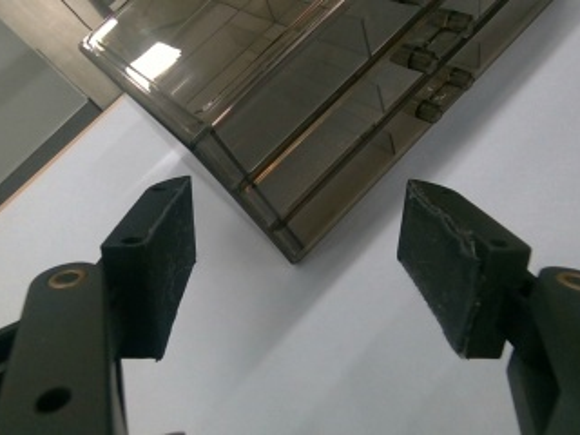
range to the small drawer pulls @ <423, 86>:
200 mm
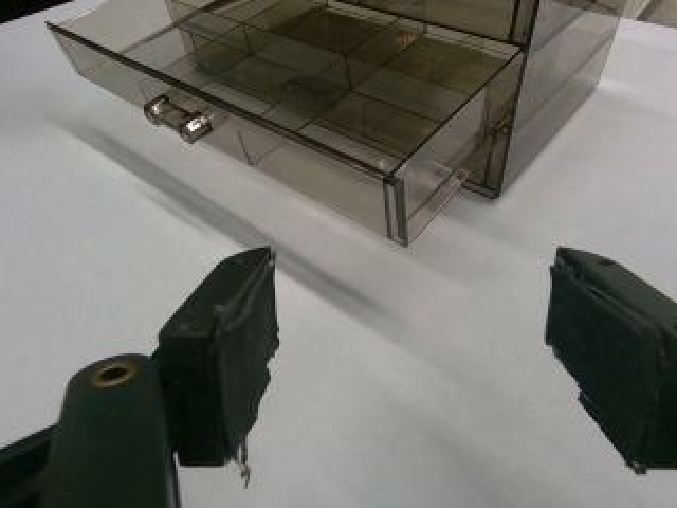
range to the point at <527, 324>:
168 mm
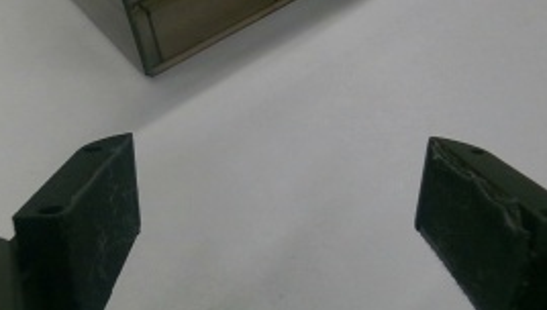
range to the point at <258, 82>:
212 mm
